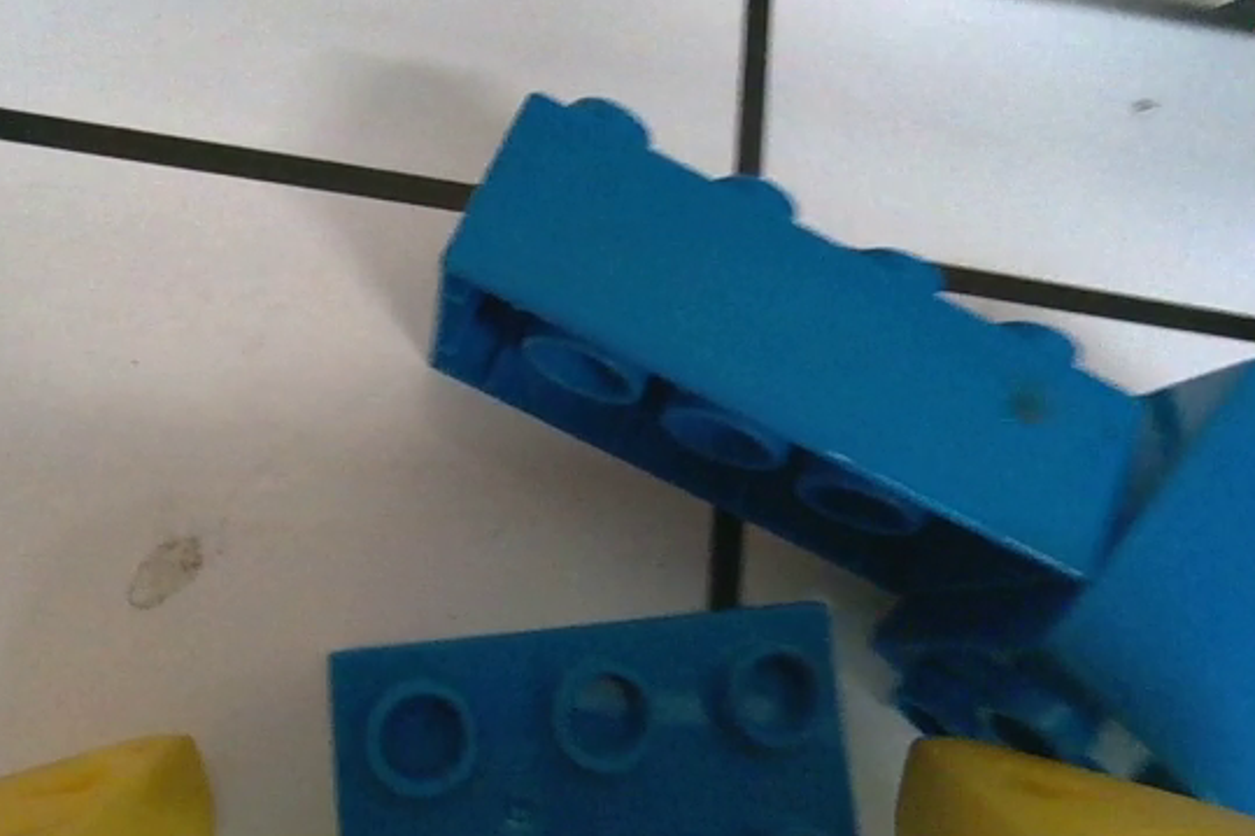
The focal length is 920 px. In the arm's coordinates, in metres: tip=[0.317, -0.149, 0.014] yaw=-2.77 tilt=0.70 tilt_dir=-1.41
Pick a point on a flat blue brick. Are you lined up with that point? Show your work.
Flat blue brick: at (599, 804)
Going straight down, the gripper lands at: (549, 783)
Error right in the image ~ 0.002 m
Error up in the image ~ 0.000 m
Image right, in the arm's axes = (cos(yaw), sin(yaw)) = (cos(-2.77), sin(-2.77)) = (-0.932, -0.363)
Image up, in the arm's axes = (-sin(yaw), cos(yaw)) = (0.363, -0.932)
Move = error right * image right + error up * image up = 0.002 * (-0.932, -0.363) + 0.000 * (0.363, -0.932) = (-0.002, -0.001) m
New position = tip + move = (0.317, -0.149) + (-0.002, -0.001) = (0.315, -0.150) m
Distance to move = sqrt((-0.002)**2 + (-0.001)**2) = 0.002 m
Lined up (within 0.02 m)? 0.002 < 0.02, so yes
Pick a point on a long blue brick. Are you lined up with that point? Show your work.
Long blue brick: at (797, 408)
Going straight down, the gripper lands at: (549, 783)
Error right in the image ~ 0.017 m
Error up in the image ~ 0.034 m
Image right, in the arm's axes = (cos(yaw), sin(yaw)) = (cos(-2.77), sin(-2.77)) = (-0.932, -0.363)
Image up, in the arm's axes = (-sin(yaw), cos(yaw)) = (0.363, -0.932)
Move = error right * image right + error up * image up = 0.017 * (-0.932, -0.363) + 0.034 * (0.363, -0.932) = (-0.004, -0.038) m
New position = tip + move = (0.317, -0.149) + (-0.004, -0.038) = (0.313, -0.187) m
Distance to move = sqrt((-0.004)**2 + (-0.038)**2) = 0.038 m
Lined up (within 0.02 m)? 0.038 >= 0.02, so no
